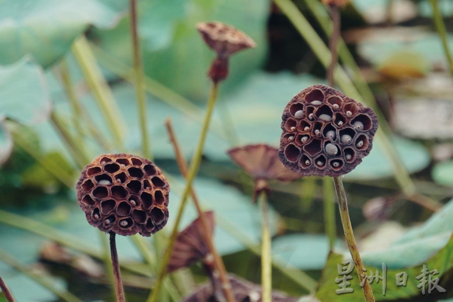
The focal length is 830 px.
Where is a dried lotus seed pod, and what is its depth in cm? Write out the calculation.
Pixel: (326, 132)
Endpoints: (280, 144), (377, 119)
Size in the image = sqrt((377 - 280)**2 + (144 - 119)**2) = 100 px
Actual size ~ 8.9 cm
Distance = focal length * actual size / size in the image = 830 * 8.9 / 100 = 73.9 cm
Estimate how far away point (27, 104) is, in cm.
95.9
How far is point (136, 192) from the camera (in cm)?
75.5
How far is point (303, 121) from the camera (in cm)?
73.5
